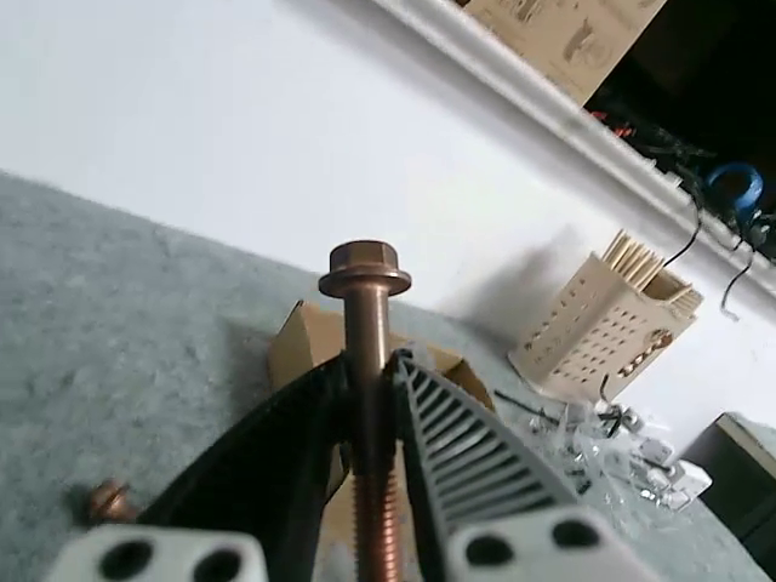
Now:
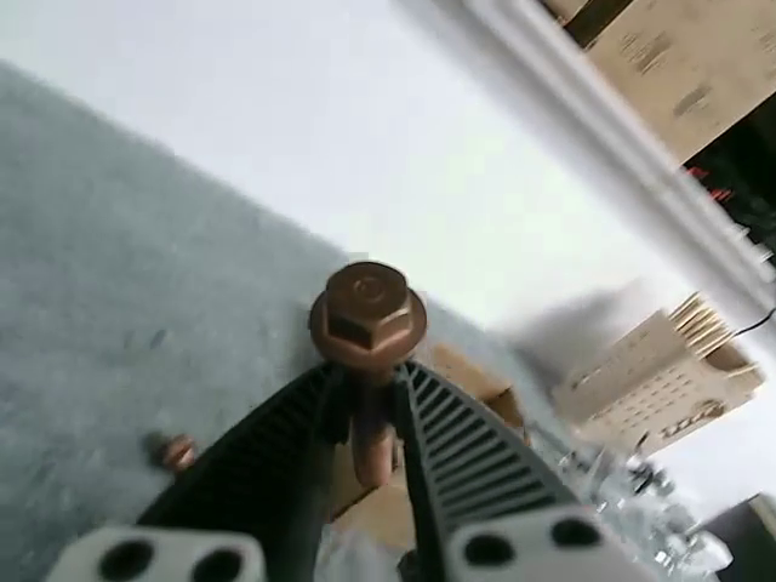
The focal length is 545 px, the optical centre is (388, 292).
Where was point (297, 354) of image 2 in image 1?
[236, 370]
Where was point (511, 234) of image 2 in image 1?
[434, 207]
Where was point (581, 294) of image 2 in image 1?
[515, 253]
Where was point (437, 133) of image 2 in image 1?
[336, 116]
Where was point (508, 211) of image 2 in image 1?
[426, 184]
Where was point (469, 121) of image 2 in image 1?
[367, 98]
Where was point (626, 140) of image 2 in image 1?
[524, 90]
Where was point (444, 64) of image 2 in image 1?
[327, 43]
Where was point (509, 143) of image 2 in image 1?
[412, 114]
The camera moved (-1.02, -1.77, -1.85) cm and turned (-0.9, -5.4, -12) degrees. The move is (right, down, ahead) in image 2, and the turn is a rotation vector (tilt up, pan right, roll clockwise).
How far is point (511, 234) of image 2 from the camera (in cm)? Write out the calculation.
Same point in image 1: (434, 207)
Lens distortion: small
Without the rotation = (434, 207) rotated by (0.9, 5.4, 12) degrees = (504, 214)
Parallax in y = 214 - 234 = -20 px
Pixels from centre = 214 - 292 = -78 px
Depth = (focal length * move down - pixels from centre * move ahead) / parallax = (545 * (-1.77) - (-78) * (-1.85)) / (-20) = (-964.65 - 144.3) / (-20) = -1108.95 / (-20) = 55.4 cm
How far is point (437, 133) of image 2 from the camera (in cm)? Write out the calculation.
Same point in image 1: (336, 116)
Lens distortion: small
Without the rotation = (336, 116) rotated by (0.9, 5.4, 12) degrees = (426, 105)
Parallax in y = 105 - 133 = -28 px
Pixels from centre = 105 - 292 = -187 px
Depth = (focal length * move down - pixels from centre * move ahead) / parallax = (545 * (-1.77) - (-187) * (-1.85)) / (-28) = (-964.65 - 345.95) / (-28) = -1310.6 / (-28) = 46.8 cm
